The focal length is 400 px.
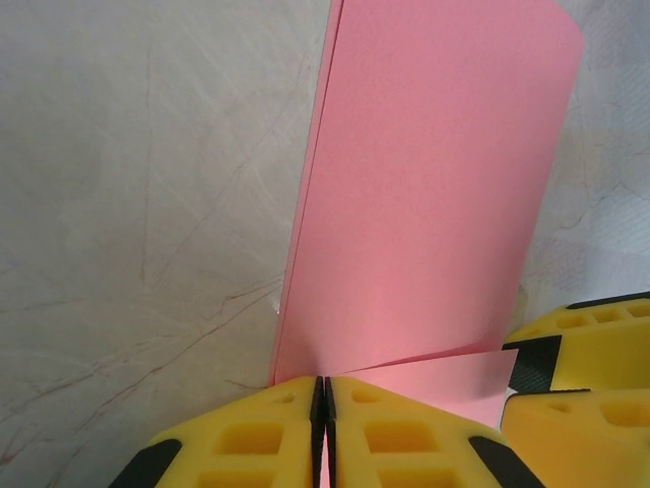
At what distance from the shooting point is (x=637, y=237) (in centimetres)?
23.1

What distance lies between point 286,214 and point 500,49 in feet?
0.264

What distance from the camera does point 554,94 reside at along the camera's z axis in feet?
0.436

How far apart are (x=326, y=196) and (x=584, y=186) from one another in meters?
0.139

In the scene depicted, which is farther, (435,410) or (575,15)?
(575,15)

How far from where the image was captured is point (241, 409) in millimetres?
73

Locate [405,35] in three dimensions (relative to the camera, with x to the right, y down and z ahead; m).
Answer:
(0.019, -0.046, 0.087)

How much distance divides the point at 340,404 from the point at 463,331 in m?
0.071

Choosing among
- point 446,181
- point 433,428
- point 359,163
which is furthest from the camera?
point 446,181

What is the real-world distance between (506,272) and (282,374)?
0.093 meters

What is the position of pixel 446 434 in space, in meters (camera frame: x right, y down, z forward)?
(0.020, 0.030, 0.063)

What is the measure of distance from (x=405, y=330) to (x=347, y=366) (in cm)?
2.1

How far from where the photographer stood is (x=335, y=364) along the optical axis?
0.096 m

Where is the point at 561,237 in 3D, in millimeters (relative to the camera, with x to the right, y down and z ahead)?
(100, -3, 163)

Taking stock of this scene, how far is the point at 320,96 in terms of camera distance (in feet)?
0.252

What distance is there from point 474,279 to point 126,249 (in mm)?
104

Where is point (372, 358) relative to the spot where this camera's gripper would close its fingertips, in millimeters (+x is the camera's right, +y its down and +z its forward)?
(13, -6, 11)

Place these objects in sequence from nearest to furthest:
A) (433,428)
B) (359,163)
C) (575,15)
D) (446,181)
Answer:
(433,428), (359,163), (446,181), (575,15)

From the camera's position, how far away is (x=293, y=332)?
0.086 meters

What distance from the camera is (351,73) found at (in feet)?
0.264

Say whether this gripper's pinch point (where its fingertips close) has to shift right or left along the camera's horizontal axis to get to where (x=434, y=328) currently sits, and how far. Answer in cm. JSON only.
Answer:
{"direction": "right", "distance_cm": 3.3}

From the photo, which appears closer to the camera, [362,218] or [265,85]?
[265,85]

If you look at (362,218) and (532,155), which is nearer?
(362,218)

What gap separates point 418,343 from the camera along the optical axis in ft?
0.379

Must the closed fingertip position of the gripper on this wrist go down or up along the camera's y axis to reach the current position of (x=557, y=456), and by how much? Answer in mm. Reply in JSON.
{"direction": "down", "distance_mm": 19}

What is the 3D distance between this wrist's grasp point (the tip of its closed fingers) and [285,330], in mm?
21

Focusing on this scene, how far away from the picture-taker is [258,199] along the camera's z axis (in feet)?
0.242
